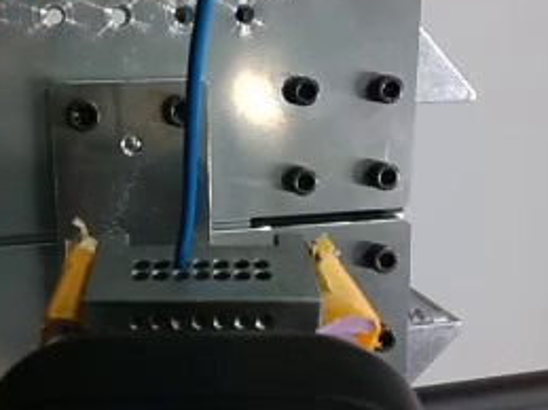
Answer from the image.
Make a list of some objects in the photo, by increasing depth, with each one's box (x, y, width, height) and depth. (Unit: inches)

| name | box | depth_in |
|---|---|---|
| black socket bolt | [66, 99, 33, 34] | 7.6 |
| black socket bolt | [163, 95, 23, 32] | 7.9 |
| gray metal plate | [49, 80, 160, 167] | 7.9 |
| black socket bolt | [173, 6, 22, 19] | 8.0 |
| black socket bolt | [235, 4, 21, 21] | 8.1 |
| black socket bolt | [284, 76, 35, 30] | 8.3 |
| black socket bolt | [366, 74, 38, 30] | 8.4 |
| black socket bolt | [281, 167, 36, 30] | 8.6 |
| black socket bolt | [364, 161, 38, 29] | 8.8 |
| black socket bolt | [366, 243, 34, 32] | 9.0 |
| gray metal plate | [212, 220, 198, 154] | 9.1 |
| black socket bolt | [377, 323, 21, 30] | 9.1 |

